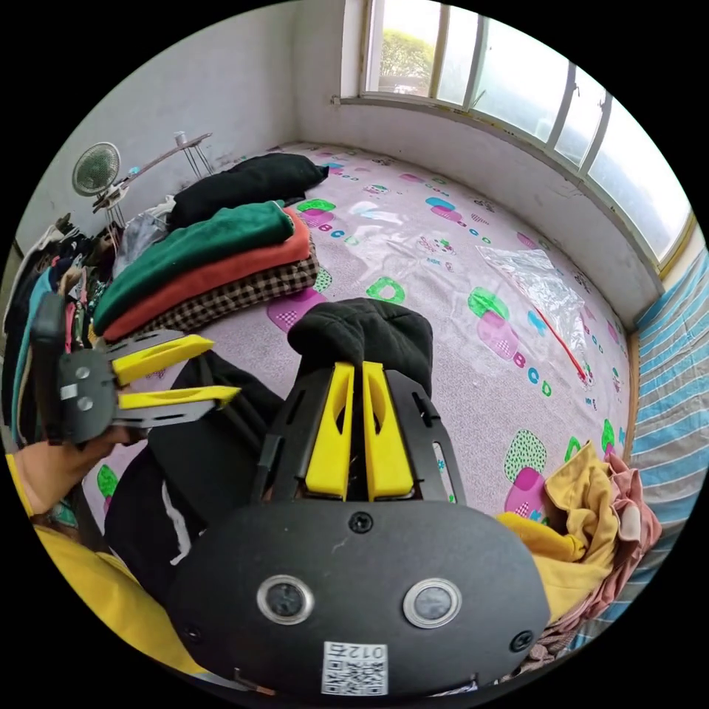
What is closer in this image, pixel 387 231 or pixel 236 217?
pixel 236 217

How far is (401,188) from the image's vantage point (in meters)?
0.707

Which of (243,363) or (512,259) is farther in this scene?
(512,259)

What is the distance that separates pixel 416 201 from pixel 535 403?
81.0 centimetres

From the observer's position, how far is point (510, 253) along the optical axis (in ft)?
1.857

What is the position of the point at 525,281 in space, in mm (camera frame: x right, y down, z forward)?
(577, -266, 515)

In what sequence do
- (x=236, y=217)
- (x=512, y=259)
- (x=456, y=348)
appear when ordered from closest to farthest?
(x=236, y=217), (x=456, y=348), (x=512, y=259)

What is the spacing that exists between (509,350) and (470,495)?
33.7 cm

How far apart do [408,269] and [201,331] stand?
1.680ft

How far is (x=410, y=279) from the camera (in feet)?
1.542

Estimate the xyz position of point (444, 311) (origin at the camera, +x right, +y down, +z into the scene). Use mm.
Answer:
(210, -113, 438)

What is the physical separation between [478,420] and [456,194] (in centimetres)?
105.6

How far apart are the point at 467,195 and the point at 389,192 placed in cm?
48.9

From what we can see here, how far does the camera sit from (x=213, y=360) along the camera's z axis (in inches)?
12.48

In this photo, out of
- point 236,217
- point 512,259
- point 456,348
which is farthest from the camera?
point 512,259

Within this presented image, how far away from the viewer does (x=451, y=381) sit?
1.228 ft

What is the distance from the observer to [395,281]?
0.465 m

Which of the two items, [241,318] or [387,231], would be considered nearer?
[241,318]

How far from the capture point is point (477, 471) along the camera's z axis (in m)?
0.307

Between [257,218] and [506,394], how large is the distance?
60.9 centimetres

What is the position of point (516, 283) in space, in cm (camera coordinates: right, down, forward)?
(51.9, -24.5, 50.5)

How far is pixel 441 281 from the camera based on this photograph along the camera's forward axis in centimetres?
47.6

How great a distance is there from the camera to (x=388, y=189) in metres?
0.693
